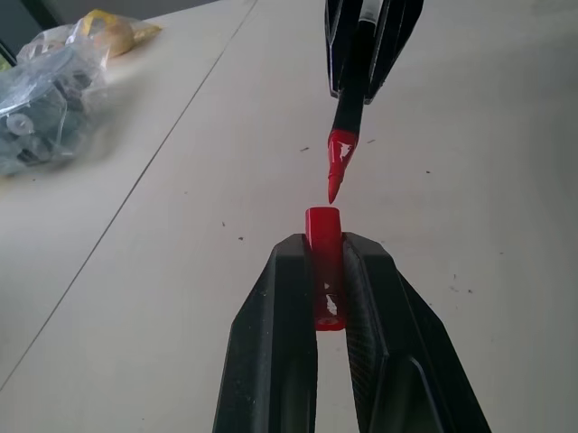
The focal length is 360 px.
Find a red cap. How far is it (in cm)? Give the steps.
Position in the image: (321, 220)
Opposite edges: (321, 208), (331, 329)
Size in the image = √((331 − 321)² + (329 − 208)²) = 121 px
Real size ≈ 3.3 cm
Depth = focal length × real size ÷ size in the image = 360 × 3.3 ÷ 121 = 9.8 cm
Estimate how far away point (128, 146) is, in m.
0.346
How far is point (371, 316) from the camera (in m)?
0.065
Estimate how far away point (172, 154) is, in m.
0.312
